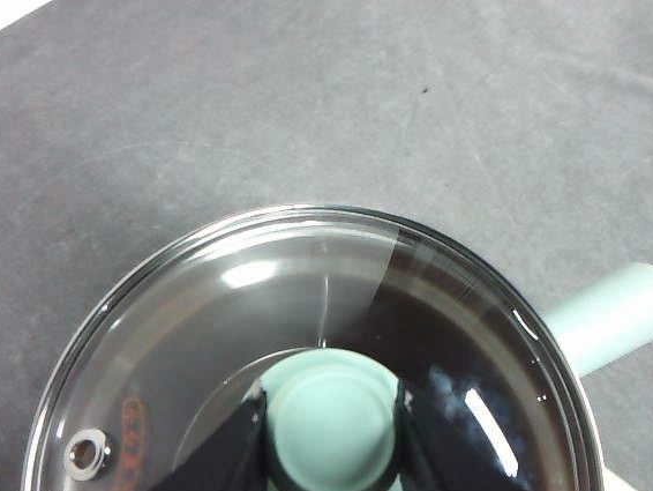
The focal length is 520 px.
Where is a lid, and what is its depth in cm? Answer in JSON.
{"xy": [261, 288], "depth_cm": 18.1}
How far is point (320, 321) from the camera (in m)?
0.185
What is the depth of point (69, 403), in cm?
15.4
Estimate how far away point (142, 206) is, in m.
0.347
